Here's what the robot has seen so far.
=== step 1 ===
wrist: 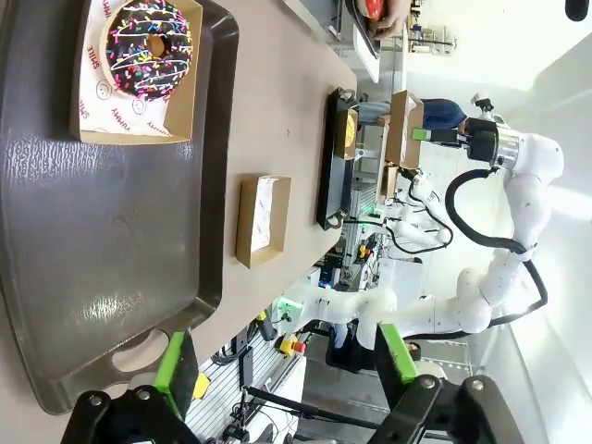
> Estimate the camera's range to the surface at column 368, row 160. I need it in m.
Roughly 3.03 metres from the viewpoint.
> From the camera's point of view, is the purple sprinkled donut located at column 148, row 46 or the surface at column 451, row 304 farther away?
The surface at column 451, row 304 lies farther out.
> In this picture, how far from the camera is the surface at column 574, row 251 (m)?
Close to 2.04 metres.
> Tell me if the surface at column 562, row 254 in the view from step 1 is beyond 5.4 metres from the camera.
No
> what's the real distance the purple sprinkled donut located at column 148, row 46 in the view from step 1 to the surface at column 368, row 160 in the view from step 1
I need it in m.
~2.95 metres
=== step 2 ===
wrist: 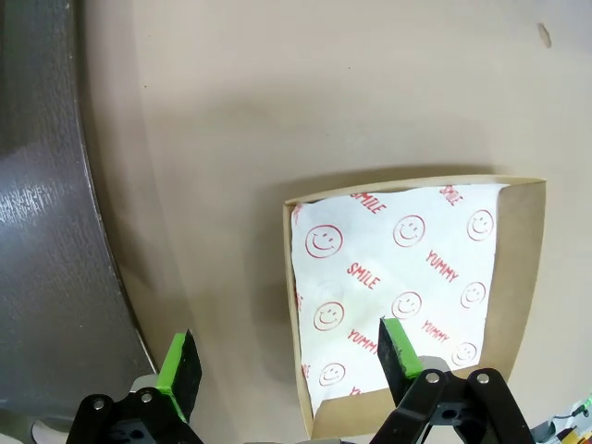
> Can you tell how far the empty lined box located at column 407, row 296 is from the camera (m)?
I'd say 0.18 metres.
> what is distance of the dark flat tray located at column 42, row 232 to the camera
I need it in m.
0.15 metres, roughly.
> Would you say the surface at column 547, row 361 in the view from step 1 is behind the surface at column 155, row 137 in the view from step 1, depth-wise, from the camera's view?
Yes
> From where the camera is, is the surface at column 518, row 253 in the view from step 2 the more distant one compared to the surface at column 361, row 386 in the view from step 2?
No
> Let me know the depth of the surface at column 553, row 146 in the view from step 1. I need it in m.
0.51 metres from the camera.
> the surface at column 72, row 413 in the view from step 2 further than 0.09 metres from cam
Yes
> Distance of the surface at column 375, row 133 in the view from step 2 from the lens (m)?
About 0.15 metres from the camera.
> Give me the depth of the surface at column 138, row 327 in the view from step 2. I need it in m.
Depth: 0.17 metres.
